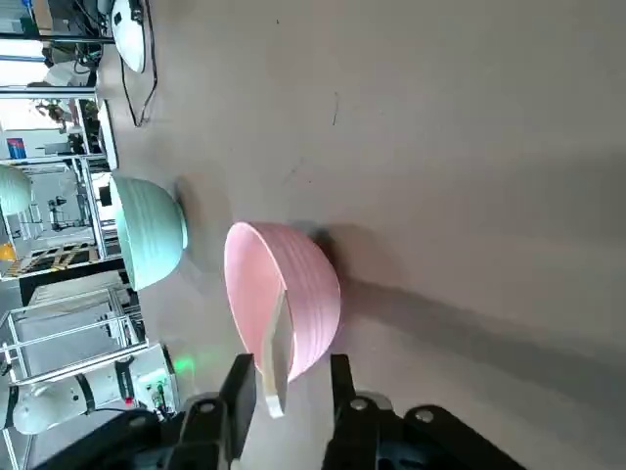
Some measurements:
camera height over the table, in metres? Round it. 0.15
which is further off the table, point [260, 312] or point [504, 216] point [260, 312]
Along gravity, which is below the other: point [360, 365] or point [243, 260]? point [360, 365]
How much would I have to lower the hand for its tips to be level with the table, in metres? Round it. 0.09
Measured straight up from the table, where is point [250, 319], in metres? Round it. 0.05
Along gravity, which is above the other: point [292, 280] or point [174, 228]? point [292, 280]
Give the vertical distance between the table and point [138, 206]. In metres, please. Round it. 0.08
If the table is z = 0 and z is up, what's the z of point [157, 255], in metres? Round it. 0.06
